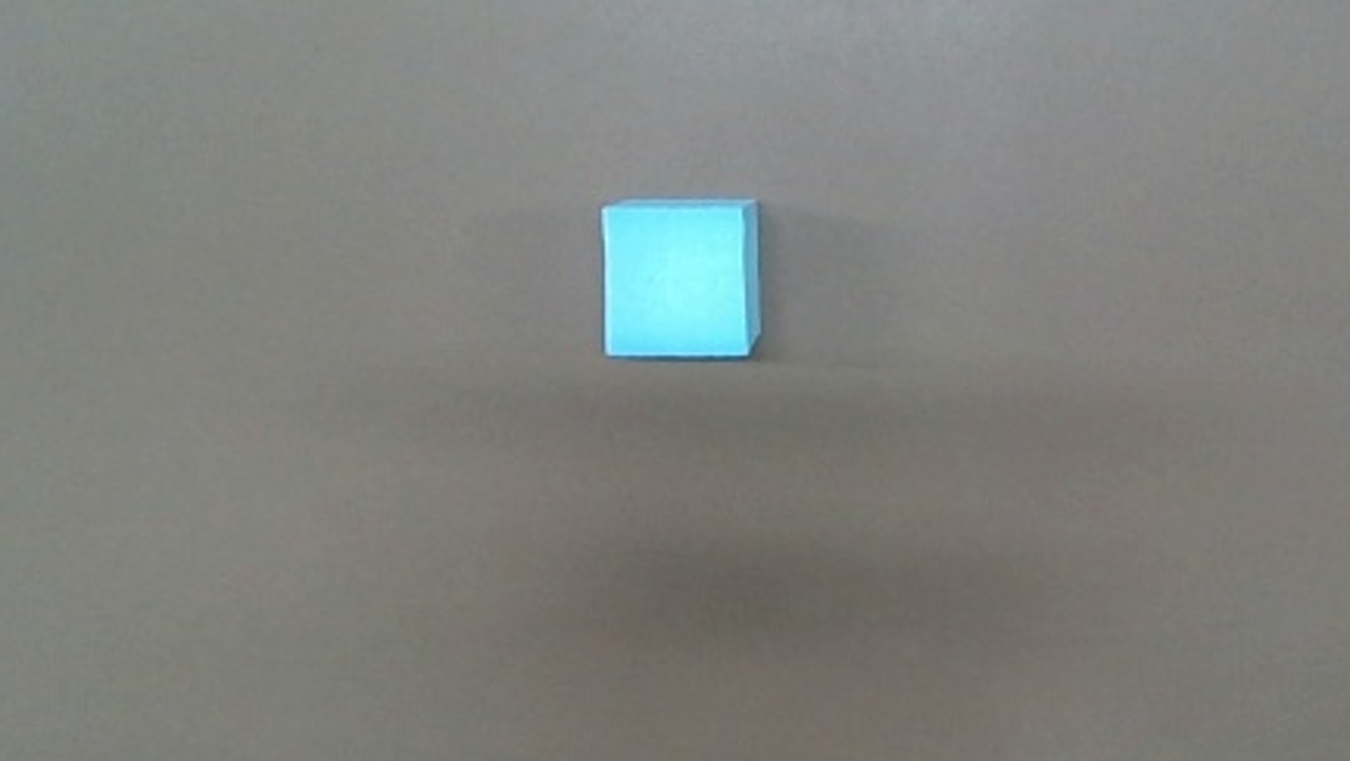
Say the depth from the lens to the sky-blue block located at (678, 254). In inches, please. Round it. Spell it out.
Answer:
nineteen inches
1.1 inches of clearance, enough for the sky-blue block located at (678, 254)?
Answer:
no
